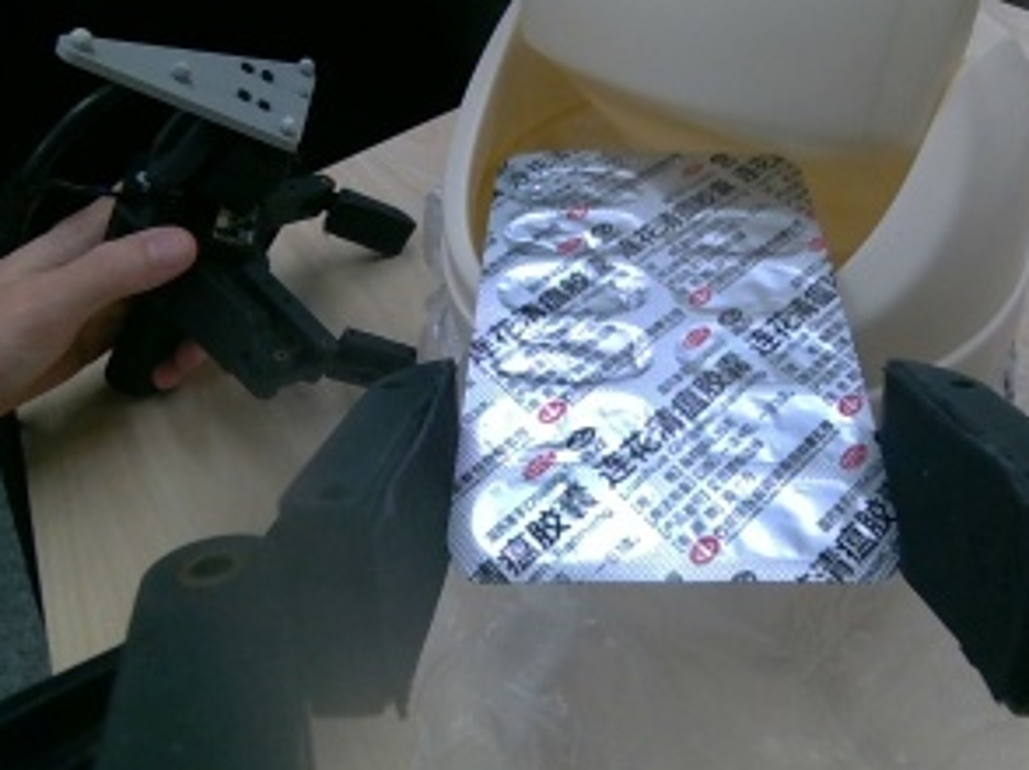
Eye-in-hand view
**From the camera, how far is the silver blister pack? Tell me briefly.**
Roughly 85 millimetres from the viewpoint.

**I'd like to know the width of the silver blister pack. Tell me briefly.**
48 millimetres, roughly.

